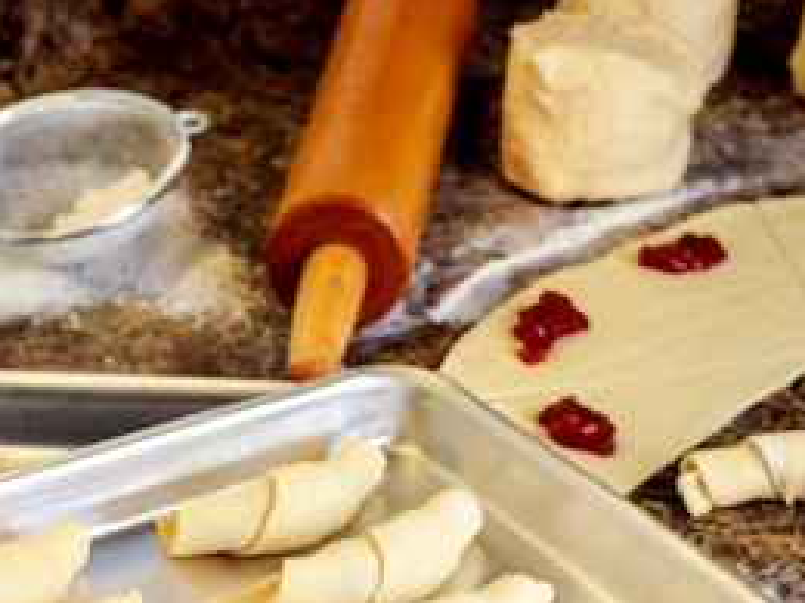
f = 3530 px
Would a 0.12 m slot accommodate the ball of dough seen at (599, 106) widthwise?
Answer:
Yes.
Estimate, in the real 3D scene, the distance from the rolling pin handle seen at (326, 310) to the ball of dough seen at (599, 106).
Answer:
Approximately 0.16 m.
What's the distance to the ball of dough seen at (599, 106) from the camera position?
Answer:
About 1.25 m.
